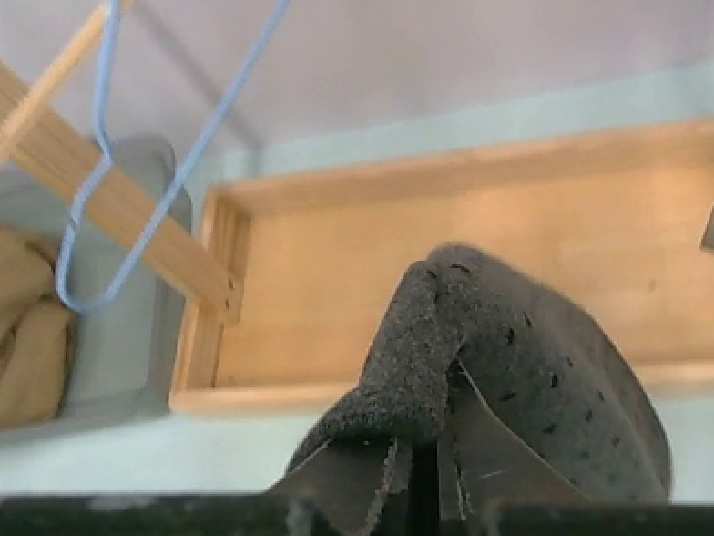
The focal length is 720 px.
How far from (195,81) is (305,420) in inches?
13.91

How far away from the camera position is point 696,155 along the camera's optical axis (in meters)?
0.62

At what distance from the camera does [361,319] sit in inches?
27.00

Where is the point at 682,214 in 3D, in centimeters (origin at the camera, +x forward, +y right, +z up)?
(61.7, 29.3, 5.0)

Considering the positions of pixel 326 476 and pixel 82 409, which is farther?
pixel 82 409

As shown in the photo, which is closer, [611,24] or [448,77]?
[611,24]

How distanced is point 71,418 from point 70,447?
0.134 ft

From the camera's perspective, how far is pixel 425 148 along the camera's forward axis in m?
0.76

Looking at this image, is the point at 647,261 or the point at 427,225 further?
the point at 427,225

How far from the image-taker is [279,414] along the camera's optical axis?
670 millimetres

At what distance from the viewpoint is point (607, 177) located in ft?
2.16

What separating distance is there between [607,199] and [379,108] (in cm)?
26.4

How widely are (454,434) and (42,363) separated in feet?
2.44

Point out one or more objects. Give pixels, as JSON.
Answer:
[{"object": "cloth", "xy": [516, 367]}]

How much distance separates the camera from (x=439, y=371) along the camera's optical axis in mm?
121

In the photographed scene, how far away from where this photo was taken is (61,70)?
37.3cm

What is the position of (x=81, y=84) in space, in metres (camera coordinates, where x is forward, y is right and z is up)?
(0.739, -0.273, 0.183)

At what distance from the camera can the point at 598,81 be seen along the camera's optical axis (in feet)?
2.35
